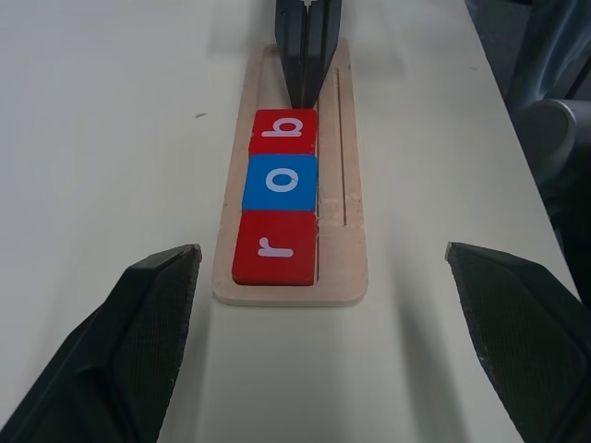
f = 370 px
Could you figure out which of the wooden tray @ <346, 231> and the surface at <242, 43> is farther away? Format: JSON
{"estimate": "surface at <242, 43>"}

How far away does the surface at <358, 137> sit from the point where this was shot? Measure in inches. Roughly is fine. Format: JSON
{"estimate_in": 7}

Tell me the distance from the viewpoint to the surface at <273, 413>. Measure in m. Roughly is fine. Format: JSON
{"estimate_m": 0.11}

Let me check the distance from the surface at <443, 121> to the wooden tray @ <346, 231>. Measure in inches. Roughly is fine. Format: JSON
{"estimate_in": 3}

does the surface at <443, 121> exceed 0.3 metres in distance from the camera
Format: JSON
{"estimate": false}

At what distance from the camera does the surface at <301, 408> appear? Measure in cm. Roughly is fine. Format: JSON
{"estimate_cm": 11}

